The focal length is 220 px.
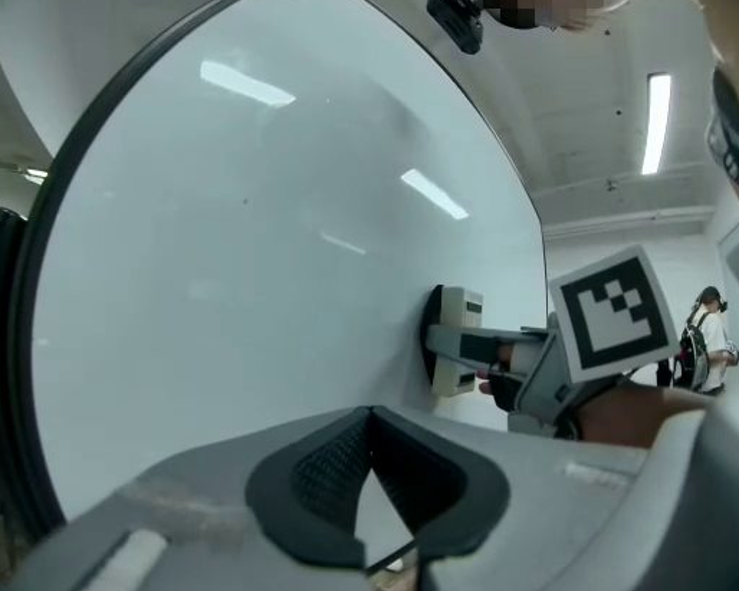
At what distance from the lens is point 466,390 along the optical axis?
22.5 cm

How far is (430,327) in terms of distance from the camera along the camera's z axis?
0.221 m

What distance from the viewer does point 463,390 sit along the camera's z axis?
222 mm

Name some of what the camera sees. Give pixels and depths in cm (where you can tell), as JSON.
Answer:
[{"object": "eraser", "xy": [452, 378], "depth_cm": 21.3}, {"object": "board", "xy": [259, 240]}]

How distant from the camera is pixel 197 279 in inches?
4.16

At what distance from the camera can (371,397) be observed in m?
0.181

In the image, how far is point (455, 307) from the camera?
22.7cm

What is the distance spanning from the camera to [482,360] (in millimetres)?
171
